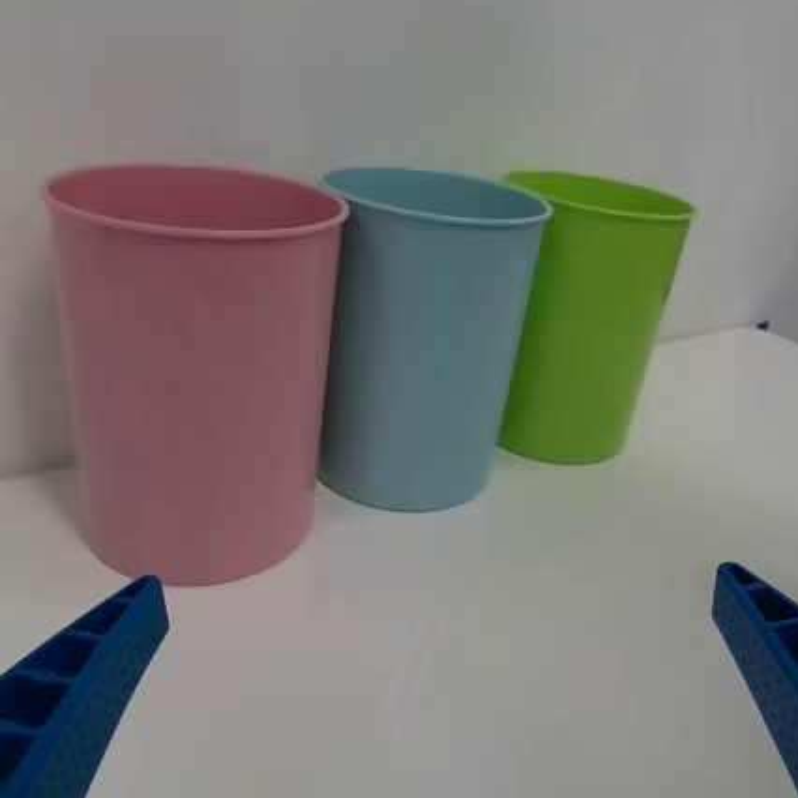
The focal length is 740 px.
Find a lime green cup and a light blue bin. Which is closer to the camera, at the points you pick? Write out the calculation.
Lime green cup: pixel (604, 274), depth ≈ 56.5 cm
Light blue bin: pixel (429, 311), depth ≈ 47.7 cm
Compare the depths: 47.7 < 56.5
Closer to the camera: light blue bin
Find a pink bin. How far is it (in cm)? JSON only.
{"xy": [197, 339], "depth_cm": 37.8}
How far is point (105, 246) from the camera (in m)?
0.352
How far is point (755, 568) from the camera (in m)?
0.545
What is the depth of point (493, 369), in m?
0.526
